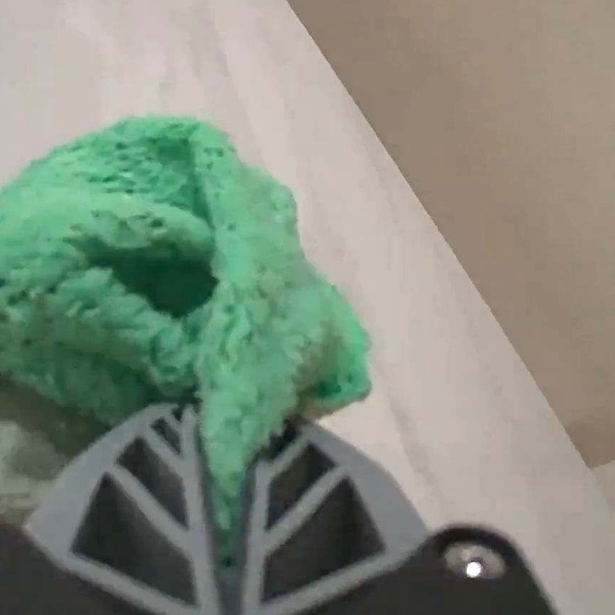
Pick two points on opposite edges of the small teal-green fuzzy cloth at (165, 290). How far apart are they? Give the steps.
Real span ~ 5.1 cm
Edge pixels: (65, 407), (267, 174)
Apparent span = sqrt((267 - 65)**2 + (407 - 174)**2) = 308 px
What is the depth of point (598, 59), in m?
0.812
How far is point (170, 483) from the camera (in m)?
0.088
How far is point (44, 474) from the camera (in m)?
0.110
